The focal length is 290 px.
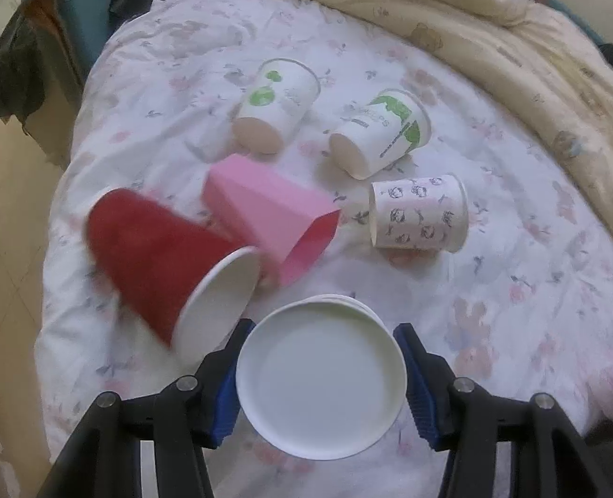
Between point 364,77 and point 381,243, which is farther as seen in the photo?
point 364,77

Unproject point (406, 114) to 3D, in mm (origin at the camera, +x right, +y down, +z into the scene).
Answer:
(88, -122, 231)

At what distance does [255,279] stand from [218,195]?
6.6cm

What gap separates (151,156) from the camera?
238mm

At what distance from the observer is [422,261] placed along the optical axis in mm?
244

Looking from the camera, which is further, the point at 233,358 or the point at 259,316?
the point at 259,316

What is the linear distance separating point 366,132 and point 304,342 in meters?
0.20

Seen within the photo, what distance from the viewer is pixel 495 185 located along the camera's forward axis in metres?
0.29

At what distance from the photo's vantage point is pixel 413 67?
359mm

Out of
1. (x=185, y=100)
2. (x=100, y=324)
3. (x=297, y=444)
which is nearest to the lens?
(x=297, y=444)

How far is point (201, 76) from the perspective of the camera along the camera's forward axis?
0.31m

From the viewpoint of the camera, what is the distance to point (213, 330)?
20.0cm

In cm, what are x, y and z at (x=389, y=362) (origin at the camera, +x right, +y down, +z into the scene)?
(2.5, 3.4, 8.0)

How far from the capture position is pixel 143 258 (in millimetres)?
145

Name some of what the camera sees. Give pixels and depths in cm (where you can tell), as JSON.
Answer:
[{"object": "cream duvet", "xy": [559, 70]}, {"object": "cartoon-print paper cup", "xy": [321, 376], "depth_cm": 8.0}]

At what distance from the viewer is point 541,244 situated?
0.26 metres

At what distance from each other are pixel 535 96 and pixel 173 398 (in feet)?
1.71

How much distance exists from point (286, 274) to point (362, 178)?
122mm
